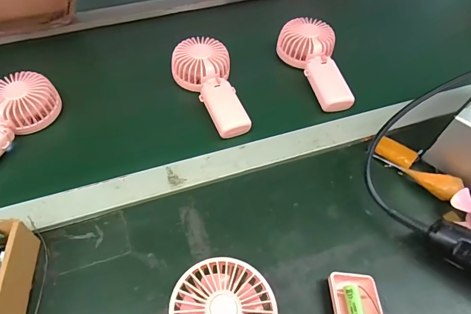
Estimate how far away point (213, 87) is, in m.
0.458
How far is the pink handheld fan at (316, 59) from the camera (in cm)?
50.7
